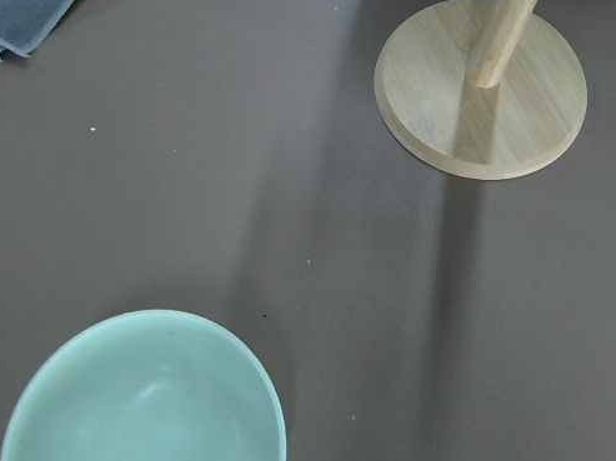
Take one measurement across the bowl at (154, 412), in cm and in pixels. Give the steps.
True size ≈ 12.9 cm
Opposite edges: (14, 409), (280, 409)
Size in the image = 280 − 14 = 266 px
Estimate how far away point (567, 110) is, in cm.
40.0
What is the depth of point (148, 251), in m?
0.372
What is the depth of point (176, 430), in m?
0.324
